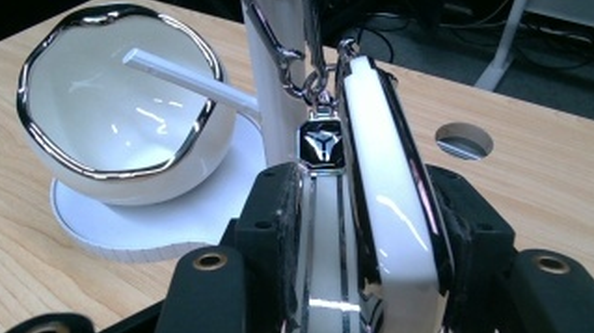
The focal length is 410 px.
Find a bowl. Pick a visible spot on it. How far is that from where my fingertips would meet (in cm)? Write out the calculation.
Where the fingertips would meet: pixel (355, 207), depth ≈ 11.2 cm
Bowl: pixel (131, 136), depth ≈ 31.0 cm
Ahead = object depth - fingertip depth = 31.0 - 11.2 = 19.8 cm
Right of the fingertips ≈ -15.6 cm
Down from the fingertips ≈ -4.3 cm
Distance = sqrt(ahead^2 + right^2 + down^2) = sqrt(19.8^2 + (-15.6)^2 + (-4.3)^2) = 25.6 cm
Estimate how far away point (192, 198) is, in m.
0.30
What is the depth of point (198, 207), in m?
0.29
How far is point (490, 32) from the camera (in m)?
1.75
